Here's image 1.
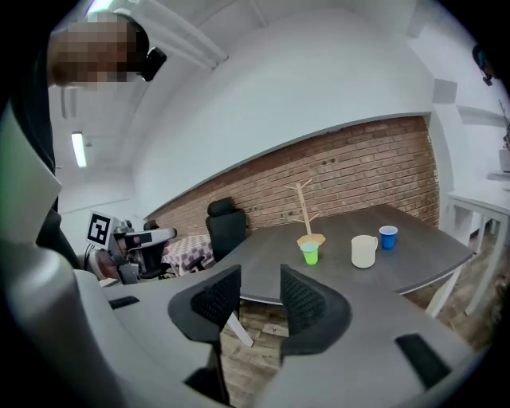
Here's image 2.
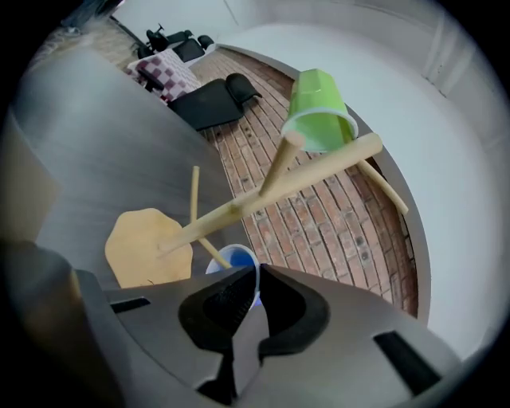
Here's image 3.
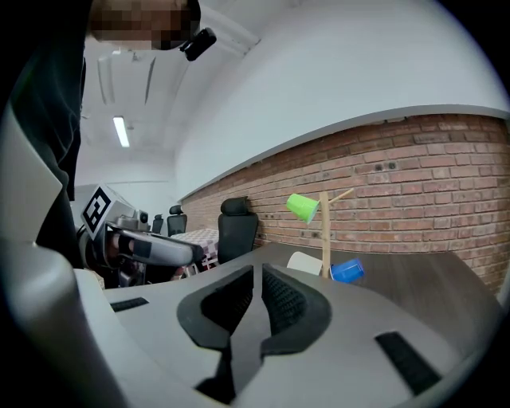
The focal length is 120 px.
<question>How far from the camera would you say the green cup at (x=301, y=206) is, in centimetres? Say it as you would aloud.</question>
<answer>Thirty-one centimetres.</answer>
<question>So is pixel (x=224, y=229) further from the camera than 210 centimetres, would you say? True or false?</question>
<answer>False.</answer>
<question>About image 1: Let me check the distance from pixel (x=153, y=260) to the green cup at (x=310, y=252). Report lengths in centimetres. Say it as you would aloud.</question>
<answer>Fifty-one centimetres.</answer>
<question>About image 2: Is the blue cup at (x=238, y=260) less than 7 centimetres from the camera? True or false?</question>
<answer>False.</answer>
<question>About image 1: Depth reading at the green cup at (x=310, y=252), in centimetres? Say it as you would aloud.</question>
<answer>Forty-five centimetres.</answer>
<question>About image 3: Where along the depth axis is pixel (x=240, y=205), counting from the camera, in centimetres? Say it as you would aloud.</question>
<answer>One hundred five centimetres.</answer>
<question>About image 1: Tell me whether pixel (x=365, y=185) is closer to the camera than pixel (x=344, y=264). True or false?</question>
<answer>False.</answer>
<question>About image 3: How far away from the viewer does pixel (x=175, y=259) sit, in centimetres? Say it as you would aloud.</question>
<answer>Twelve centimetres.</answer>
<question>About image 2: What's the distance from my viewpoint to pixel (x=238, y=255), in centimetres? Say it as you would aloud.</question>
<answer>Thirteen centimetres.</answer>
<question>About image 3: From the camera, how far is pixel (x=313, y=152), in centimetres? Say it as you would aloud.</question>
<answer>Sixty-nine centimetres.</answer>
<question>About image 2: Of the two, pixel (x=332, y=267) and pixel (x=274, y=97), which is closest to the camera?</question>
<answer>Pixel (x=332, y=267).</answer>
